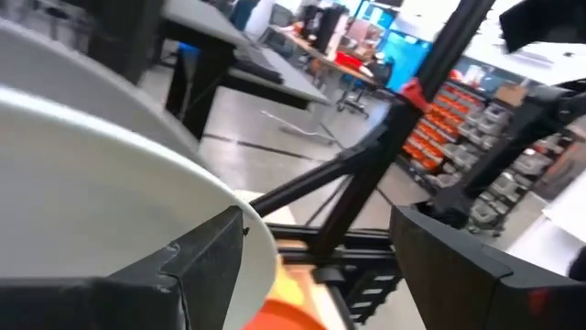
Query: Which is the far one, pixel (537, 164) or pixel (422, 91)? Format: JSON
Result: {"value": "pixel (537, 164)"}
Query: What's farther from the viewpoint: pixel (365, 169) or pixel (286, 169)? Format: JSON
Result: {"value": "pixel (286, 169)"}
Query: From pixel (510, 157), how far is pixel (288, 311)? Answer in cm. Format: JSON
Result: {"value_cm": 47.1}
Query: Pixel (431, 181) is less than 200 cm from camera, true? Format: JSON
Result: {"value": false}
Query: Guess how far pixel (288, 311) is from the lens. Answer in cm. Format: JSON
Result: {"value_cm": 36.0}
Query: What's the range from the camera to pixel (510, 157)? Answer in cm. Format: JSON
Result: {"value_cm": 52.9}
